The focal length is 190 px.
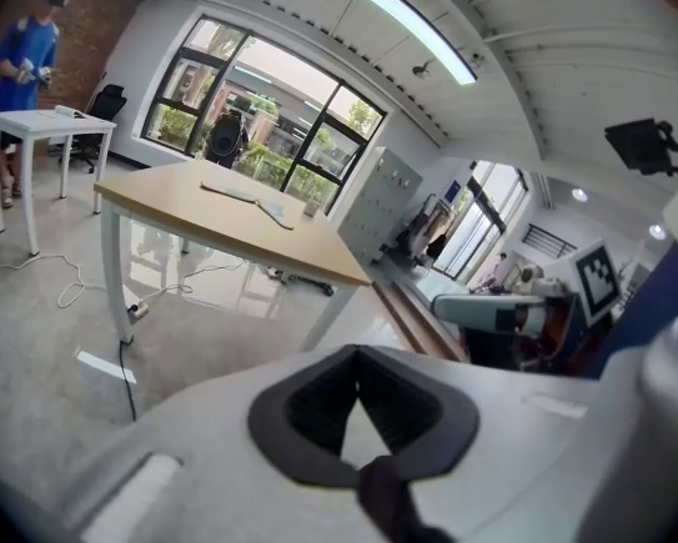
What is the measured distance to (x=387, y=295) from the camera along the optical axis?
242.1 centimetres

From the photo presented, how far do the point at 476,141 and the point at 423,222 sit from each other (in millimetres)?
1682

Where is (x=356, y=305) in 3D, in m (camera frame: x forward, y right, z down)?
(1.995, 0.186, 0.362)

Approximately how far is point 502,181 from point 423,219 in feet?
11.009

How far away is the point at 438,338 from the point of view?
1.901 metres

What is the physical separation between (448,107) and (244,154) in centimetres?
297.3

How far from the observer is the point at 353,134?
258.3 centimetres

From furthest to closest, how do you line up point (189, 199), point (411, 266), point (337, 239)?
point (411, 266) > point (337, 239) > point (189, 199)

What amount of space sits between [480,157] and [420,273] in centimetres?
240.4

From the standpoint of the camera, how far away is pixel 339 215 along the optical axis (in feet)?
9.383

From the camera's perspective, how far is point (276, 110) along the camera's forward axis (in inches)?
85.94

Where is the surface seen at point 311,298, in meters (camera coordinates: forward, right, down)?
(1.696, -0.249, 0.251)

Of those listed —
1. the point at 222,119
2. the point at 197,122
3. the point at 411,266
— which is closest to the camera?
the point at 222,119

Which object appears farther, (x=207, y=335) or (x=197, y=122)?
(x=197, y=122)

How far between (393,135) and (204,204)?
309.2cm

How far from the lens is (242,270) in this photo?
59.32 inches

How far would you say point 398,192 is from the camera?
8.738 feet

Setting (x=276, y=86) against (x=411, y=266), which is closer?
(x=276, y=86)

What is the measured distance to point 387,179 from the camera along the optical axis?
250.0 centimetres

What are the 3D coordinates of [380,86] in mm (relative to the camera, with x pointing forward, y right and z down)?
(1945, 584, -2663)

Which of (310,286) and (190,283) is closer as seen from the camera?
(190,283)

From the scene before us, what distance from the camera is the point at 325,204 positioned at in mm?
3236

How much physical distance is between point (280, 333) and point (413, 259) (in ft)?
10.615
